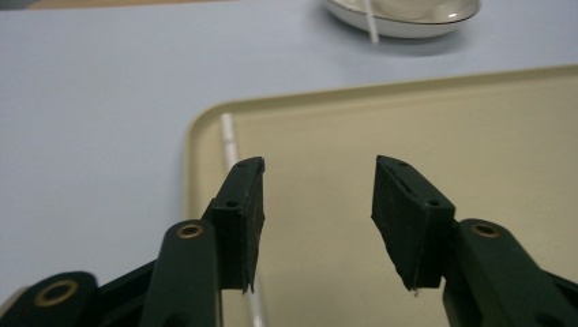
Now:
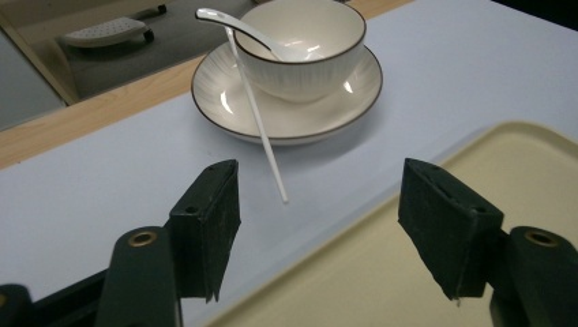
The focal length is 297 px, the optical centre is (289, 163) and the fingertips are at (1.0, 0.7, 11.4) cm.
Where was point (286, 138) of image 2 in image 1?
[387, 19]
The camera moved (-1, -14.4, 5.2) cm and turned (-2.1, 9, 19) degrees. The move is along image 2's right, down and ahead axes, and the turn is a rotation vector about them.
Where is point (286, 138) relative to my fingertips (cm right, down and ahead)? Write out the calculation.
Match in image 1: (387, 19)
Lens distortion: small
Corrected for the turn = (387, 19) rotated by (2.1, -9, -19) degrees = (287, -7)
Parallax in y = -7 − 138 = -145 px
Pixels from centre = -7 − 163 = -170 px
Depth = (focal length × move down − pixels from centre × move ahead) / parallax = (297 × (-14.4) − (-170) × 5.2) / (-145) = (-4276.8 − (-884)) / (-145) = -3392.8 / (-145) = 23.4 cm
Right of the camera = (x − centre x) × depth / focal length = (286 − 289) × 23.4 / 297 = -0.2 cm
Down from the camera = (y − centre y) × depth / focal length = (138 − 163) × 23.4 / 297 = -2.0 cm
Offset = (right, down, depth) − fingertips = (-0.2, -2.0, 23.4) − (1.0, 0.7, 11.4) = (-1.2, -2.7, 12.0) cm
Is that point where the fingertips would close? no
